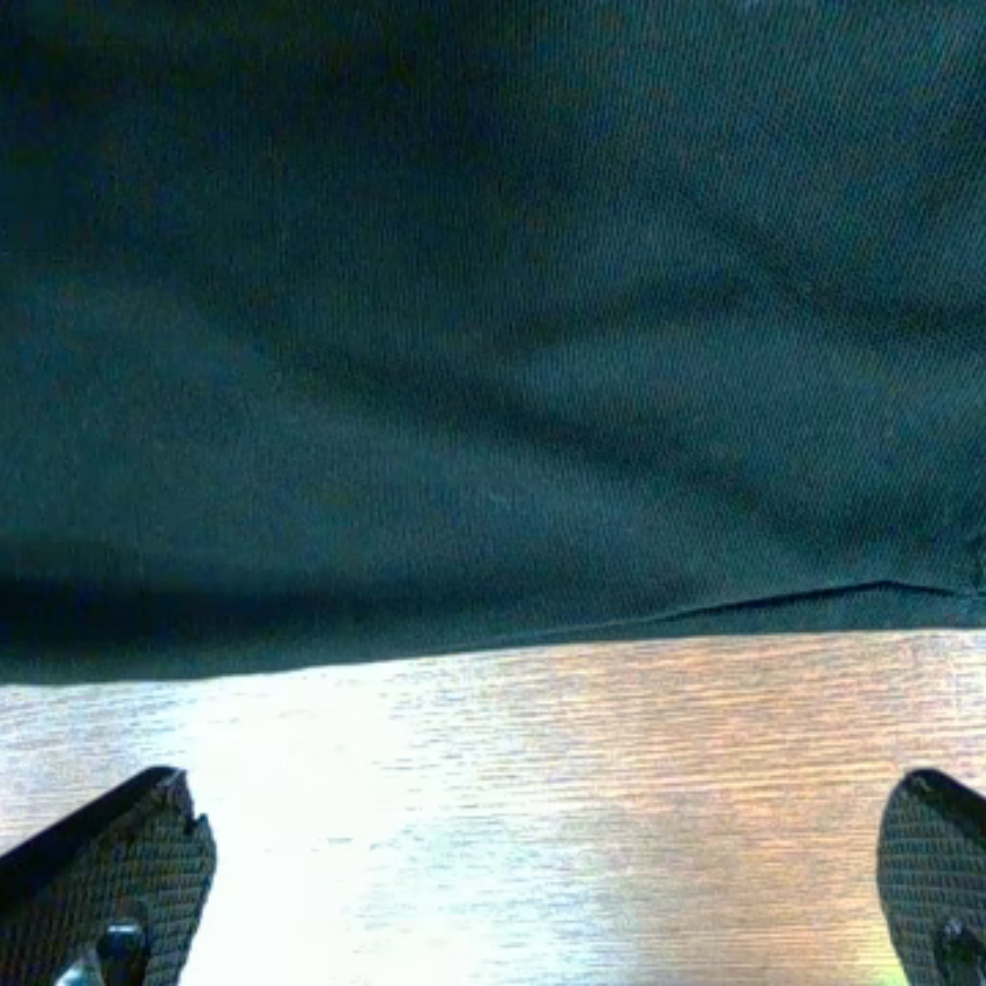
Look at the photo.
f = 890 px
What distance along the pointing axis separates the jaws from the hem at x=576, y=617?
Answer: 85 millimetres
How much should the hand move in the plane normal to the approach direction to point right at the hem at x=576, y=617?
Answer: right: 7 millimetres / down: 29 millimetres
